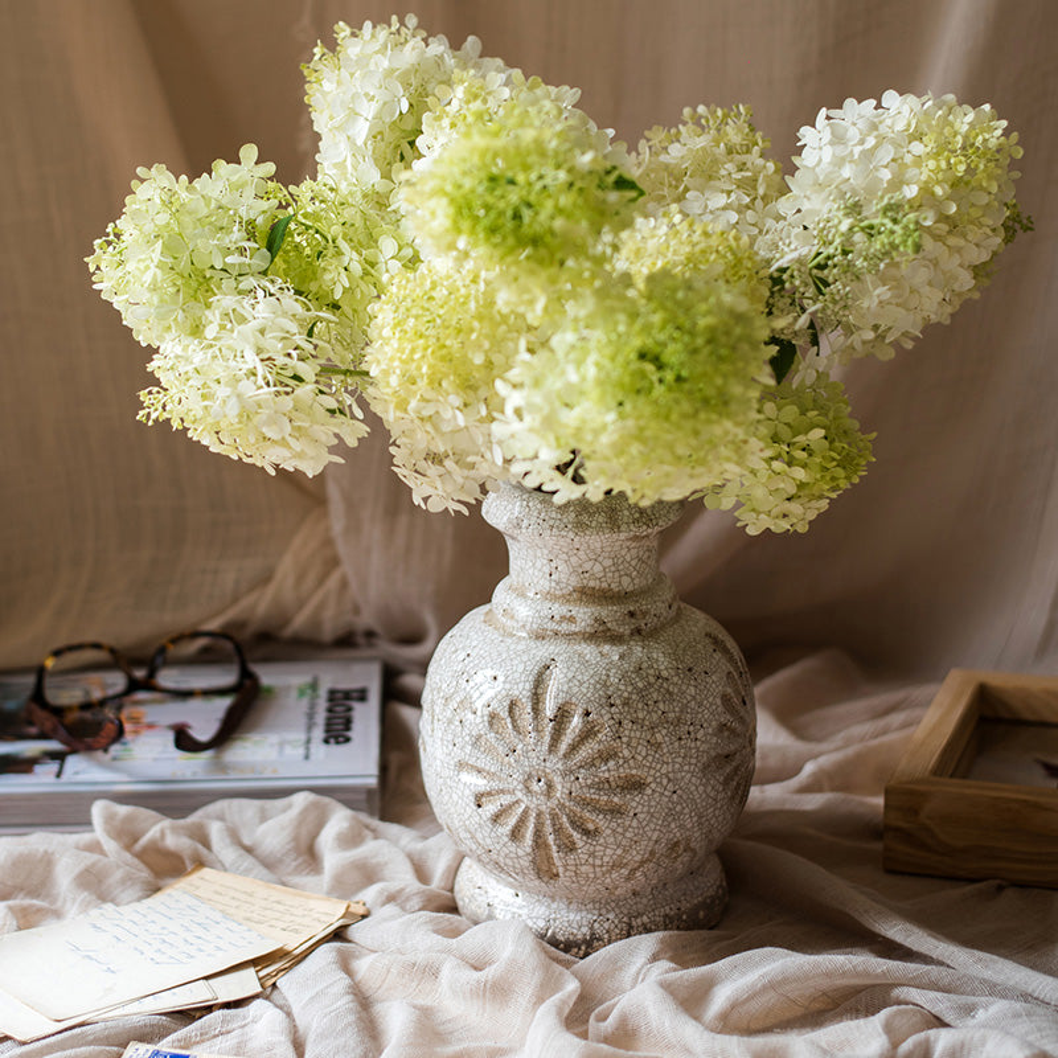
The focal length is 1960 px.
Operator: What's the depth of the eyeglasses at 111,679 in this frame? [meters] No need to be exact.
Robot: 1.35 meters
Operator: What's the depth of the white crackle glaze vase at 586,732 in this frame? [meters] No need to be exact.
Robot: 0.96 meters
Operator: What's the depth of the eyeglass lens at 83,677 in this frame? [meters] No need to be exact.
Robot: 1.35 meters
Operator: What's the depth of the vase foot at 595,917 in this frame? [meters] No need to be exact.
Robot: 1.01 meters
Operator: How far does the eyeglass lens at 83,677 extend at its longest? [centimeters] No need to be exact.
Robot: 6 centimeters
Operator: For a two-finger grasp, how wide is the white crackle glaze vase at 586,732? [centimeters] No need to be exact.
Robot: 17 centimeters
